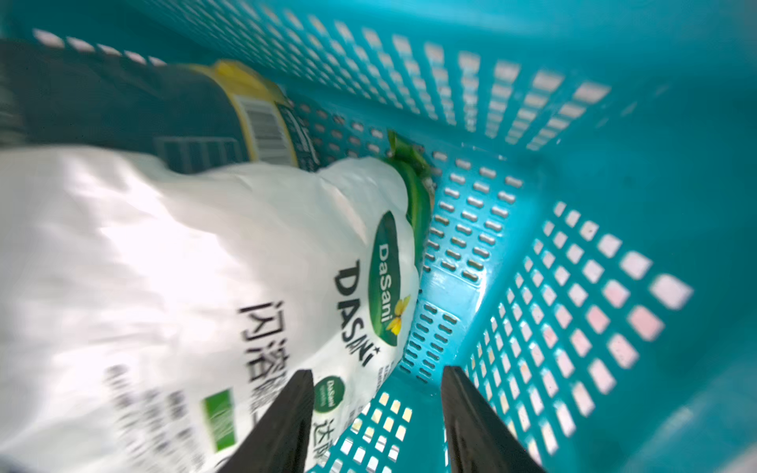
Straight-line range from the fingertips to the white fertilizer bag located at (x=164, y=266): 7.6 centimeters.
